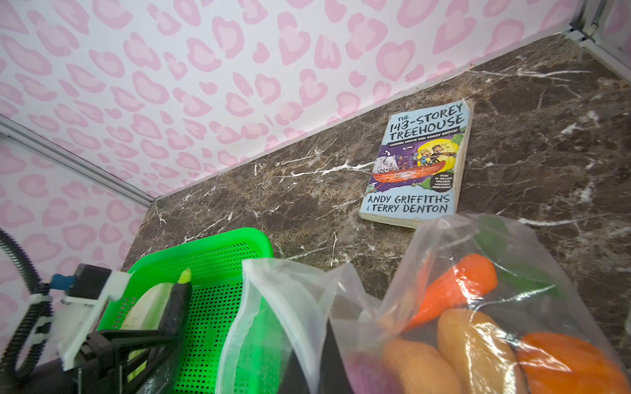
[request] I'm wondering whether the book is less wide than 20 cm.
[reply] yes
